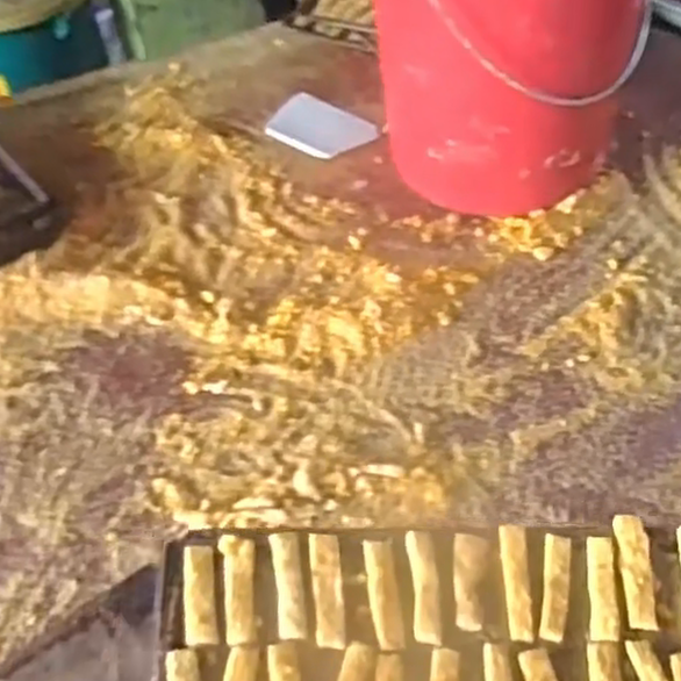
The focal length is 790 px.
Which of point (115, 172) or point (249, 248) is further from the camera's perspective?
point (115, 172)

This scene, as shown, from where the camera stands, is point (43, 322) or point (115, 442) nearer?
point (115, 442)

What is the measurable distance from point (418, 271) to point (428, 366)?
0.447 feet

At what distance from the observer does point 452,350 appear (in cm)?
85.7

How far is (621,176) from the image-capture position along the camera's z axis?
3.453ft

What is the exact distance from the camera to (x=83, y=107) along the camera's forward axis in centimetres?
125.3

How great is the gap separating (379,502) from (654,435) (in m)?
0.28

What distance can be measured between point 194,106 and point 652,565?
37.78 inches

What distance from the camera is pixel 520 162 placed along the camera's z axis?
944 mm

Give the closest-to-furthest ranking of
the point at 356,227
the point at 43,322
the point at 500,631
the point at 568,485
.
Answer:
the point at 500,631, the point at 568,485, the point at 43,322, the point at 356,227

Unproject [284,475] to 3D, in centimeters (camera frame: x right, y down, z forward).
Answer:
(-5.0, 12.9, 74.9)

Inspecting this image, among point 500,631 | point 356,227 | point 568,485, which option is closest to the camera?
point 500,631

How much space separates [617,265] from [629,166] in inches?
8.13

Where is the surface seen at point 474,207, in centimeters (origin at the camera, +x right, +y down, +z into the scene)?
(16.9, -15.4, 100.6)

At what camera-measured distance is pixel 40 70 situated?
2169 mm

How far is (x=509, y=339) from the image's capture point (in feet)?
2.83

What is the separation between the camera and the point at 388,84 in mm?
999

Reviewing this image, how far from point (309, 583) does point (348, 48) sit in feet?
3.34

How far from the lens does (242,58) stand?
1.32 metres

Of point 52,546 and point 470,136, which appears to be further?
point 470,136

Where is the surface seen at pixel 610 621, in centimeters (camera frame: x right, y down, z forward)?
(17.1, 17.7, 46.2)

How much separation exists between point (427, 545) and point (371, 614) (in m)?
0.06

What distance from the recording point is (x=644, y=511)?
2.268ft
